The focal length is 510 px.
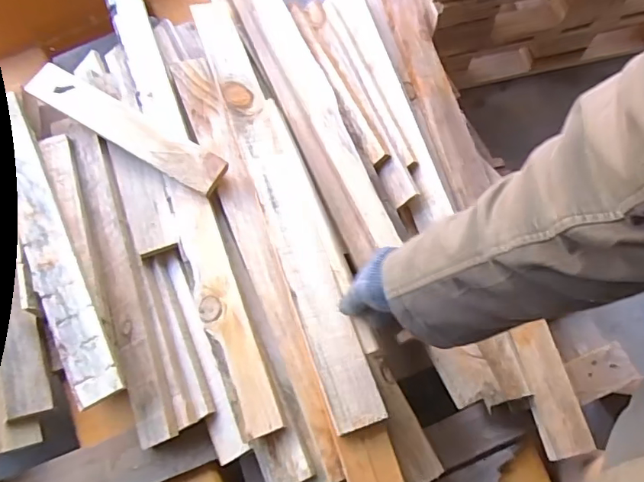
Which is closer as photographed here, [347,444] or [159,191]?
[347,444]

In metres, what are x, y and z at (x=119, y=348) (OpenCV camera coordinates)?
(-0.283, 0.150, 0.709)

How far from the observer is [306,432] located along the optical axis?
627 millimetres

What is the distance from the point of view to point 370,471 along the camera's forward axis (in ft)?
1.883

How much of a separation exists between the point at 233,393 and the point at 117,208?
32.7cm

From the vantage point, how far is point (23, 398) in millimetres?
684

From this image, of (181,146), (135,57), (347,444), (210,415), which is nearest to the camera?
(347,444)

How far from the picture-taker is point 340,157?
2.507 feet

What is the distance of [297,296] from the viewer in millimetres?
648

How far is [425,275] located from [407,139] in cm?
37.2

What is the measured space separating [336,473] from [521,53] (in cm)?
89.7

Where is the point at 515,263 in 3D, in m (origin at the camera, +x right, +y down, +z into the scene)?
(0.143, 0.017, 0.376)

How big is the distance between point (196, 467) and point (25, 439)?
229 millimetres

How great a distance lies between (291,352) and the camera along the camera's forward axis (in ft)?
2.120

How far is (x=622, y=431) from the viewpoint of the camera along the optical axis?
0.384m

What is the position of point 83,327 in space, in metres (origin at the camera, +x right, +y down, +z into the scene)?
(-0.317, 0.115, 0.676)

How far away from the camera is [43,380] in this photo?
0.703 metres

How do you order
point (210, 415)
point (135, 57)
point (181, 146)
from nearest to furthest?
1. point (210, 415)
2. point (181, 146)
3. point (135, 57)

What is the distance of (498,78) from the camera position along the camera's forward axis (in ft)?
3.606

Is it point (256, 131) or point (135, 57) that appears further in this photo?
point (135, 57)

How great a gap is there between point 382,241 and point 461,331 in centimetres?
23.5

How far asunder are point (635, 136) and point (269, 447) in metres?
0.528
